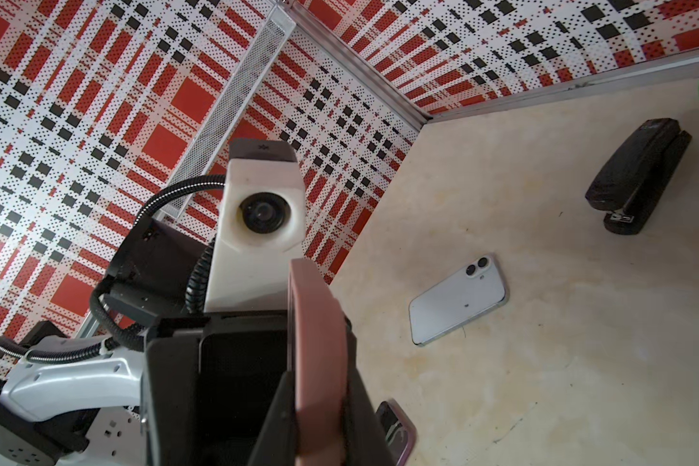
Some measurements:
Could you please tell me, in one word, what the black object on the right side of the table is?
Stapler
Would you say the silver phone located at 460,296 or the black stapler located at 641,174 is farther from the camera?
the silver phone
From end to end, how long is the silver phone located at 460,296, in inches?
5.7 inches
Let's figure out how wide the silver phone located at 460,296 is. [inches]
2.6 inches
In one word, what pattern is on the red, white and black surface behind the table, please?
Plaid
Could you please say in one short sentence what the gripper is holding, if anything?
The gripper does not appear to be holding anything.
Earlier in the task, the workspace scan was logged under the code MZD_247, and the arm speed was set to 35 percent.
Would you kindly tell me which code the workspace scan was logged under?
MZD_247
